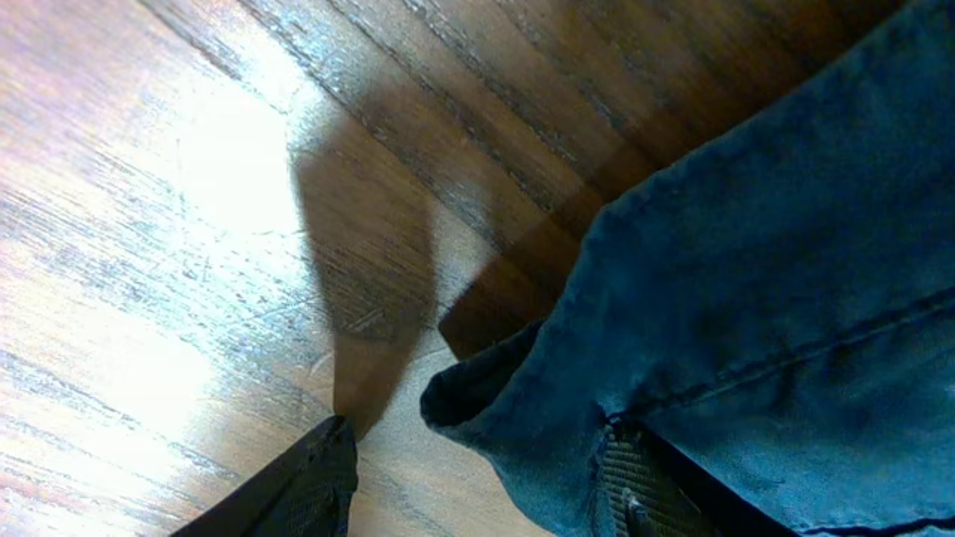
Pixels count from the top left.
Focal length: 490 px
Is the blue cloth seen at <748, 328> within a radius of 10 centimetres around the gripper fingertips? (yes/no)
Yes.
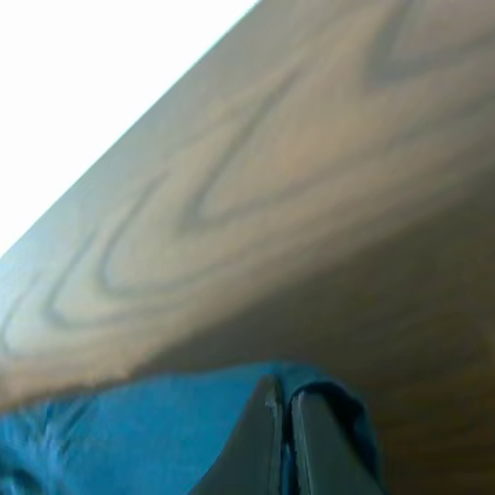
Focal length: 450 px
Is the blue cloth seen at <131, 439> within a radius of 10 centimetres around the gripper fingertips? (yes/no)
No.
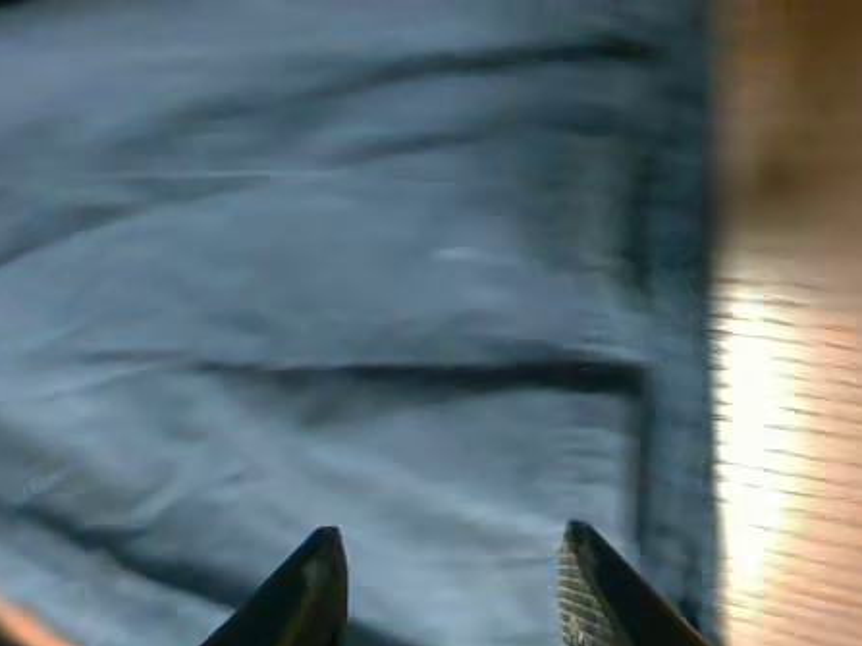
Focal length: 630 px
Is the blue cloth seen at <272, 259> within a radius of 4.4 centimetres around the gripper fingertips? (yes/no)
No.
